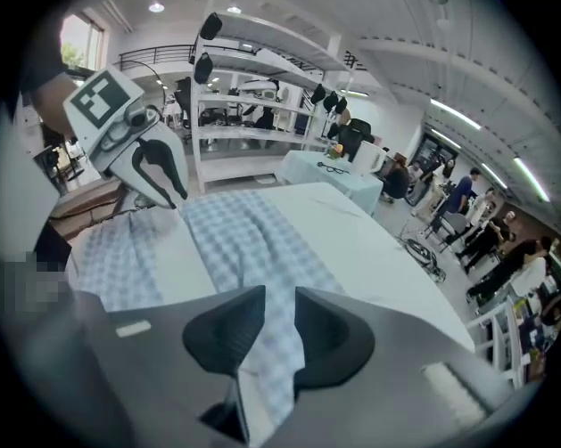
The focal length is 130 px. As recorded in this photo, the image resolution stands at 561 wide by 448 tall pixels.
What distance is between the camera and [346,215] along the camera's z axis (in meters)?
0.313

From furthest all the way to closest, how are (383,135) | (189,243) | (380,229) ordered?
(383,135)
(380,229)
(189,243)

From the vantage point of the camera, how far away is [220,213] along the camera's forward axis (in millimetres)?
242

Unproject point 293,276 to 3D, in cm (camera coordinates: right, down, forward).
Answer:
(1.8, 7.2, 17.7)

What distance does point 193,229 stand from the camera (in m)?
0.205

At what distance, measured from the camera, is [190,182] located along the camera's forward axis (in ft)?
5.139

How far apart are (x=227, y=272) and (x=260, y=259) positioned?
0.160ft

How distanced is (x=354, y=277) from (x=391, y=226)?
2.237 m

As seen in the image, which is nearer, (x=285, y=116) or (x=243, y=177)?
(x=243, y=177)

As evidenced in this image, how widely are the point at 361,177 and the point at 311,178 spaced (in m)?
0.368

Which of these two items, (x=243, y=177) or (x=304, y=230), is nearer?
(x=304, y=230)

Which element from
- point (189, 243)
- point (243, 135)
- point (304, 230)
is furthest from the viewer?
point (243, 135)

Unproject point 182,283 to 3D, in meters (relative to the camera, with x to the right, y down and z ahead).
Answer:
(-0.126, 0.077, 0.142)

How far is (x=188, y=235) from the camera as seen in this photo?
0.637ft

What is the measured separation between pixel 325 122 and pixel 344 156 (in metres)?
0.961

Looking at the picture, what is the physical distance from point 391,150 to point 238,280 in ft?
19.130

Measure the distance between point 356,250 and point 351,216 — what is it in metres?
0.110

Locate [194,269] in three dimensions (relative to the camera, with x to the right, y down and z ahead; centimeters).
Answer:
(-11.6, 6.2, 16.0)

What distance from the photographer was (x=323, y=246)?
23.2 centimetres

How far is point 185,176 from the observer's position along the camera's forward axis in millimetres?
156

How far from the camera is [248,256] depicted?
190 mm

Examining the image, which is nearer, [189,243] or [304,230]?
[189,243]

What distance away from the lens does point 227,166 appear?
1.669 metres
